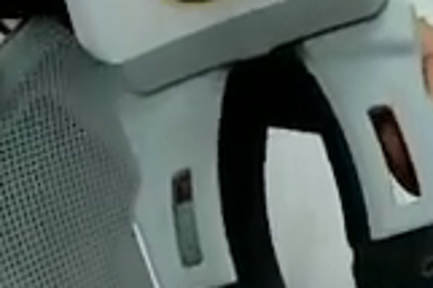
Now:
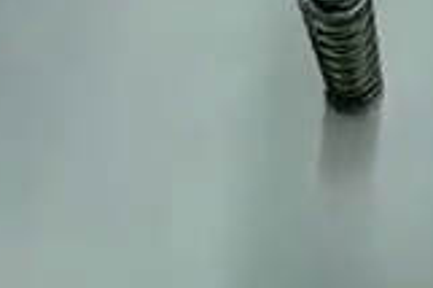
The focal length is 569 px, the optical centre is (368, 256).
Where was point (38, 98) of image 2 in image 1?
hidden
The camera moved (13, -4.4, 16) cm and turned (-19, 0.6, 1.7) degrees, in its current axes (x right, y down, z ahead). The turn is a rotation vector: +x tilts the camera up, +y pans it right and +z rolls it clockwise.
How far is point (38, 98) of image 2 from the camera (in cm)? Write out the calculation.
In image 1: hidden, so can't triangulate
Depth by eye: about 16.5 cm
